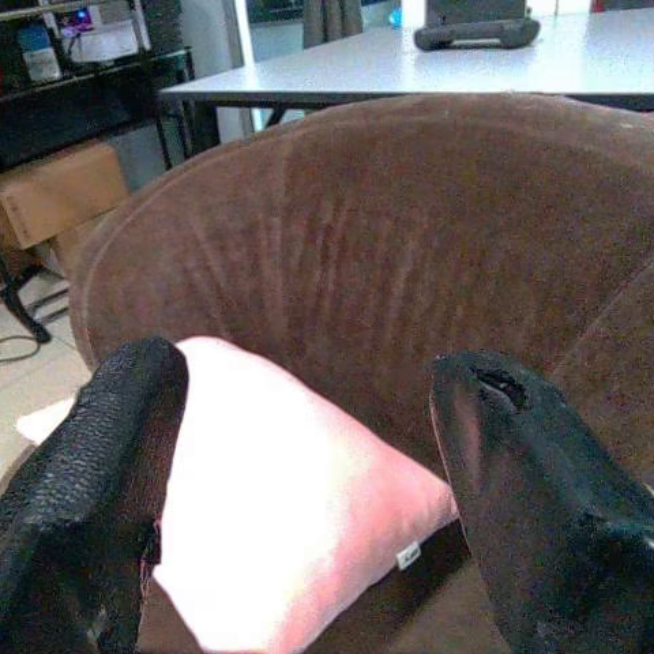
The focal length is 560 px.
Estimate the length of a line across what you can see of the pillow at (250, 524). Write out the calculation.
Actual span ~ 24.3 cm
Opposite edges: (183, 621), (334, 406)
Span in the image = sqrt((334 - 183)**2 + (621 - 406)**2) = 263 px
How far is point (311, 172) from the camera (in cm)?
67.8
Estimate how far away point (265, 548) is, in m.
0.43
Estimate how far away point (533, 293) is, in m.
0.46
